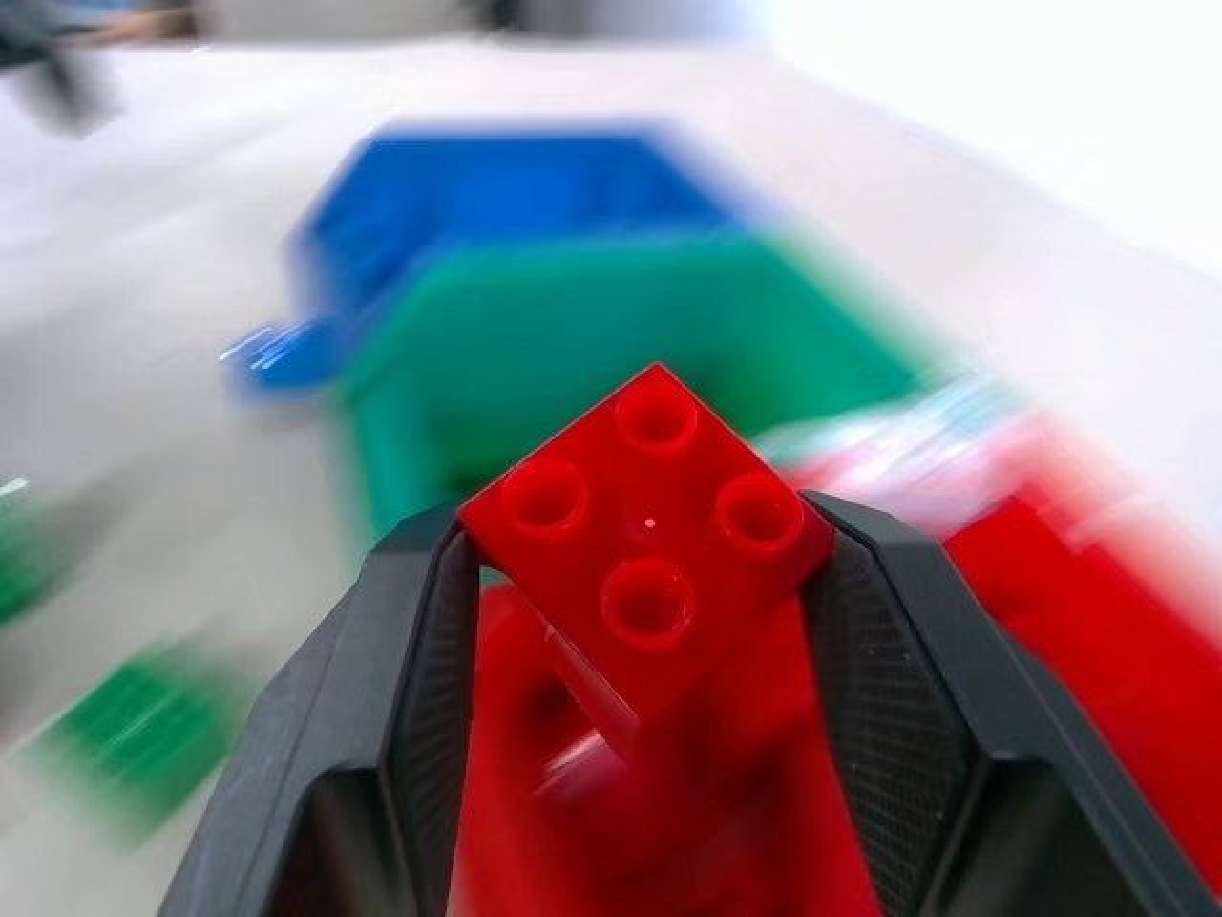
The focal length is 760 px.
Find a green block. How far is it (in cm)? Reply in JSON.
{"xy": [812, 354], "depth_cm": 27.2}
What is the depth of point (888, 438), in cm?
20.9
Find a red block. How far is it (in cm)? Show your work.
Position in the image: (655, 543)
Opposite edges: (538, 451), (733, 648)
Apparent span = sqrt((733 - 538)^2 + (648 - 451)^2) = 277 px
True span: about 3.1 cm
Distance = focal length * true span / apparent span = 760 * 3.1 / 277 = 8.5 cm
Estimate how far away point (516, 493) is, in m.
0.086
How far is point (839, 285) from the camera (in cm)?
26.5
